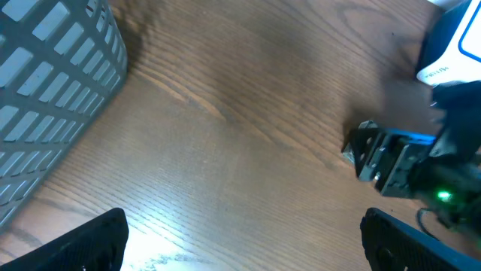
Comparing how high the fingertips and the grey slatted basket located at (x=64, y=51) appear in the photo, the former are lower.
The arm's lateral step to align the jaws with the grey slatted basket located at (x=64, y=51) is 127 millimeters left.
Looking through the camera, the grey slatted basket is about 173 millimeters away.
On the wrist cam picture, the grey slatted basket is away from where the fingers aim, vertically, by 51 millimeters up.
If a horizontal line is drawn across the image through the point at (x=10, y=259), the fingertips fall above it.
